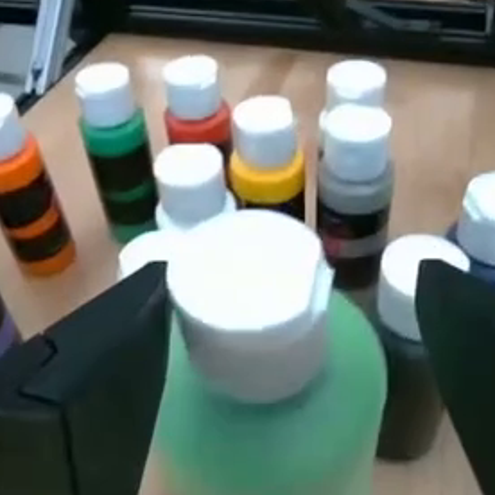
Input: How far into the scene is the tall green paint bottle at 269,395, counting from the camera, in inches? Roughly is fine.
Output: 4 in
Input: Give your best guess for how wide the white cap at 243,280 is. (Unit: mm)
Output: 25 mm
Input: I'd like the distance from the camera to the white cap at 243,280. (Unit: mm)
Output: 93 mm
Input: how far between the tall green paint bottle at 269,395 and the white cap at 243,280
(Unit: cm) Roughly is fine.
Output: 2 cm
